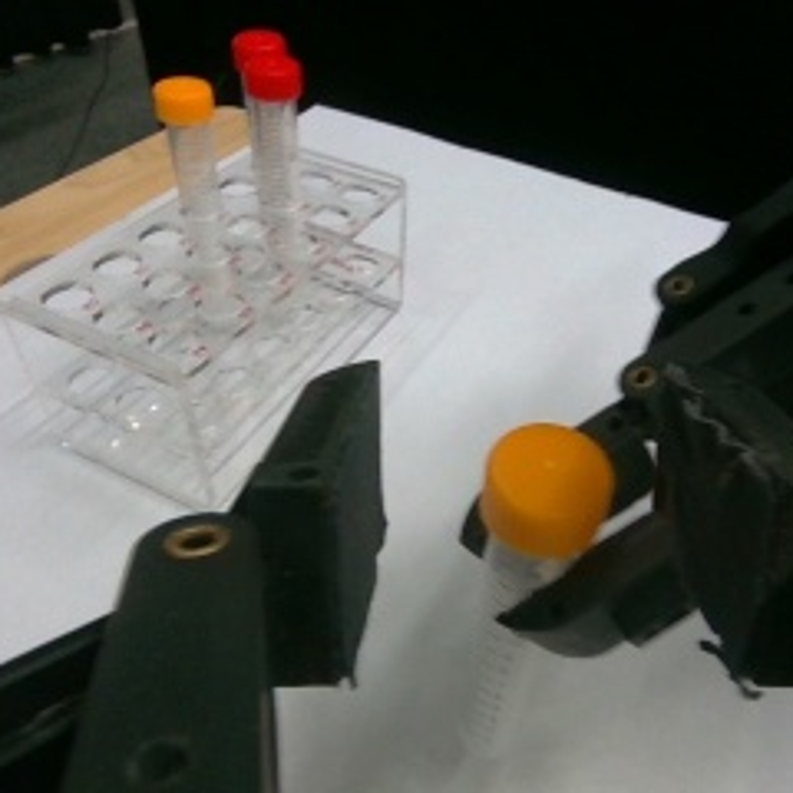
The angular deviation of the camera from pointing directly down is 46°.
